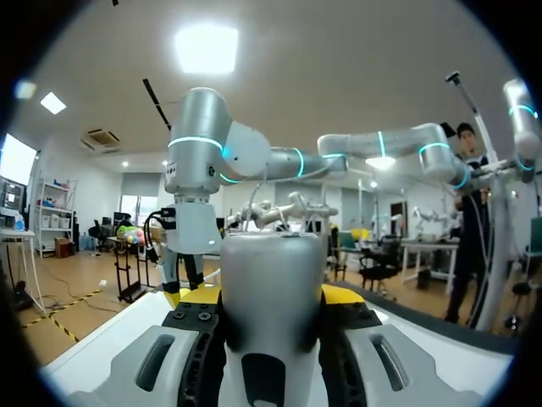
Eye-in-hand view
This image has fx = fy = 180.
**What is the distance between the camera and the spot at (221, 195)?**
The camera is 4.503 metres from the spot at (221, 195).

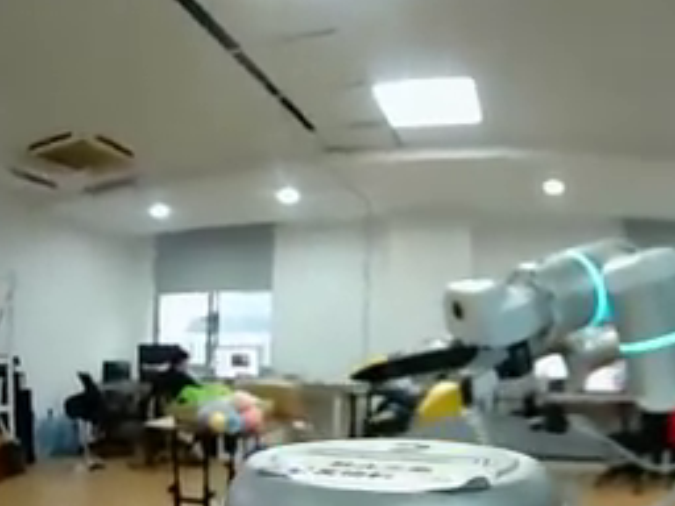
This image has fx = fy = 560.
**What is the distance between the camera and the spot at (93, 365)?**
The camera is 5.353 metres from the spot at (93, 365).

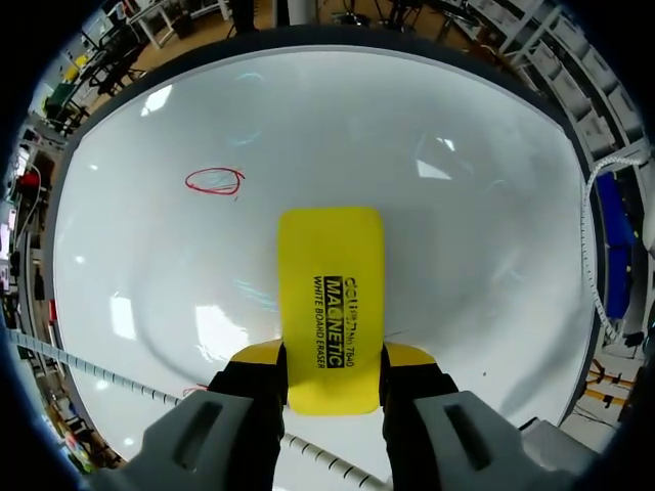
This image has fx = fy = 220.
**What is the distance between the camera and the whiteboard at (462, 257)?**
The camera is 0.126 metres from the whiteboard at (462, 257).

